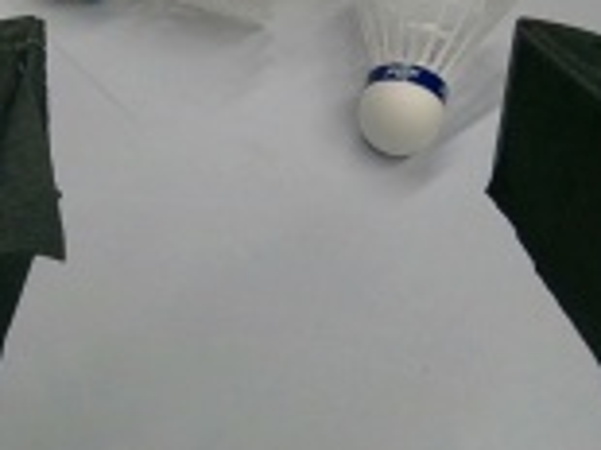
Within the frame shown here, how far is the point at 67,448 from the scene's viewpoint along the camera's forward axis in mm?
189

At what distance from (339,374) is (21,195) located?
0.136 meters

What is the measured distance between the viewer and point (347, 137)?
0.875 feet

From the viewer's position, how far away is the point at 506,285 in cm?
24.6

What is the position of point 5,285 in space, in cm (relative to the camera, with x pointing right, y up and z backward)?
(-3.3, -0.7, -9.2)

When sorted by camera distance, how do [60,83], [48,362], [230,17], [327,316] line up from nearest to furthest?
1. [48,362]
2. [327,316]
3. [60,83]
4. [230,17]

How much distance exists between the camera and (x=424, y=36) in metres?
0.253

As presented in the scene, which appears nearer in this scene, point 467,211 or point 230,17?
point 467,211

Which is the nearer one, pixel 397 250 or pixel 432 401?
pixel 432 401

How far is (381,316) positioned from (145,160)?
0.262ft

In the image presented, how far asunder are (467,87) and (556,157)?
0.201 meters

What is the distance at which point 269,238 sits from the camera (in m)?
0.236

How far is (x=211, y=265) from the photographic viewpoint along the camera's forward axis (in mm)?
227

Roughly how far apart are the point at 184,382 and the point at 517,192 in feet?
0.391

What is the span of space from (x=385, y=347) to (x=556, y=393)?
0.150 feet

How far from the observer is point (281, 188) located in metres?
0.248

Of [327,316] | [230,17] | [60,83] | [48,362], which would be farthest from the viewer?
[230,17]

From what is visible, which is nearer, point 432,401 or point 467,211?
point 432,401

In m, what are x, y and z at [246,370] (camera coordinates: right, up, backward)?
(-0.014, -0.035, -0.211)

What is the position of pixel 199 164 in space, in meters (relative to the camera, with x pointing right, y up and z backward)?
(-0.030, 0.018, -0.246)

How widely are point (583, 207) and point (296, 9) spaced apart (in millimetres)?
220

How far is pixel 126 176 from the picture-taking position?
0.779ft

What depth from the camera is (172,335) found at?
0.694ft
